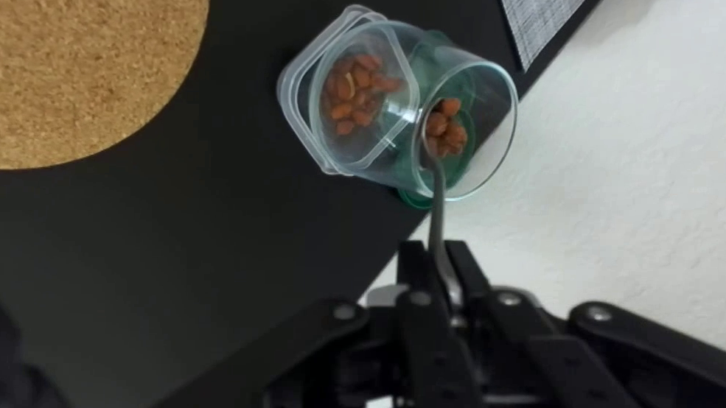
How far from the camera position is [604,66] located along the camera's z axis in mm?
491

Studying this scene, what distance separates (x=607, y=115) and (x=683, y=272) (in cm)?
15.6

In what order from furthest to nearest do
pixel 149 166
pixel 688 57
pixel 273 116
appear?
pixel 688 57, pixel 273 116, pixel 149 166

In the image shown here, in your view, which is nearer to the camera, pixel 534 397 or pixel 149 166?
pixel 534 397

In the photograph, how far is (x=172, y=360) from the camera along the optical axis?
342 mm

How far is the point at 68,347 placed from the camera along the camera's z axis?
0.960 feet

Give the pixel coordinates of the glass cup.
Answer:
[410, 108]

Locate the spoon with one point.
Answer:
(437, 209)

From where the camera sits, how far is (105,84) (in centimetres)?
25.6

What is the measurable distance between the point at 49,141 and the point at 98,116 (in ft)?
0.082

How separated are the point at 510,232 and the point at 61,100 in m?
0.321

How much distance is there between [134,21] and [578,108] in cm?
36.4

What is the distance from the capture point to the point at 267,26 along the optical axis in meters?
0.312

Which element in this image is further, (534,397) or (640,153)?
(640,153)

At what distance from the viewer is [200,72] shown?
11.57 inches

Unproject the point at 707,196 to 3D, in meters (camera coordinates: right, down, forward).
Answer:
(0.227, -0.005, 0.373)

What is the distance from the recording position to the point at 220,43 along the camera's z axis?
11.69 inches

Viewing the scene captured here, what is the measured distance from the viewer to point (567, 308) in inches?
14.53

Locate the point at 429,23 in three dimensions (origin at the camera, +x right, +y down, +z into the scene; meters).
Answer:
(0.047, -0.130, 0.399)
